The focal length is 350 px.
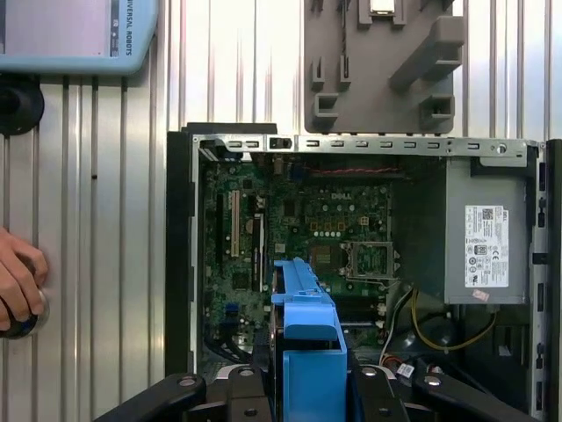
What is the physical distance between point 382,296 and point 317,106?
0.867 ft

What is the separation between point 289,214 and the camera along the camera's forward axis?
1.530 feet

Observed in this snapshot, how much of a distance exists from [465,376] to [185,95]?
515 mm

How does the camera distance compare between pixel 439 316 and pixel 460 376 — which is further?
pixel 439 316

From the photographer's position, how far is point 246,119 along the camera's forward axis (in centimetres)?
48.5

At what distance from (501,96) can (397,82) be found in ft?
0.53

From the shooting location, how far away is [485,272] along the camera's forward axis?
12.96 inches

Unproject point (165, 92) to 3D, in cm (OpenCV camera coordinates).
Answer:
(-15.9, -17.2, 48.3)

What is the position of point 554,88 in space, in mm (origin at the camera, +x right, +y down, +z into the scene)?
(395, -183, 494)

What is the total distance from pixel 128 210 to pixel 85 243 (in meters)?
0.08

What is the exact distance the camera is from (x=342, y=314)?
1.515 feet

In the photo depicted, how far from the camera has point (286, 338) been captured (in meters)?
0.12

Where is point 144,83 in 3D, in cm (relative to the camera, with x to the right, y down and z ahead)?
(-18.9, -18.4, 48.2)

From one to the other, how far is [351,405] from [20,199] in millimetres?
537

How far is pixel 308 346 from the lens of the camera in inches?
4.83

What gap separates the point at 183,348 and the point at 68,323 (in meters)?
0.27

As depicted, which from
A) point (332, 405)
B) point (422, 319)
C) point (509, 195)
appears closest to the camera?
point (332, 405)

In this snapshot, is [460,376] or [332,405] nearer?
[332,405]

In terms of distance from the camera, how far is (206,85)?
1.587ft

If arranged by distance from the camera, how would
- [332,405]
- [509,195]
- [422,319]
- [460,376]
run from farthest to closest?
[422,319] → [460,376] → [509,195] → [332,405]

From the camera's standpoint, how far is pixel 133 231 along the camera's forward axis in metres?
0.48

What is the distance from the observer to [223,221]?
462mm

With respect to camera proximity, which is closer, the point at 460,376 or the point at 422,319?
the point at 460,376
